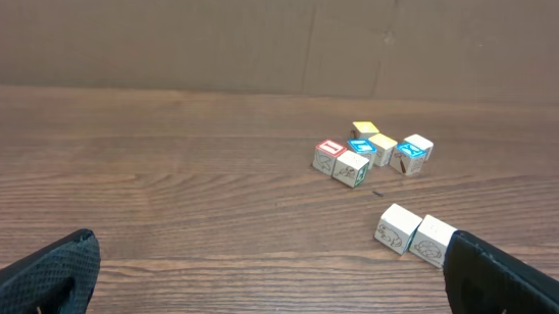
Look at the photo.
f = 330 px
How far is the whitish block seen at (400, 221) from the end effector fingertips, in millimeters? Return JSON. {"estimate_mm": 260}
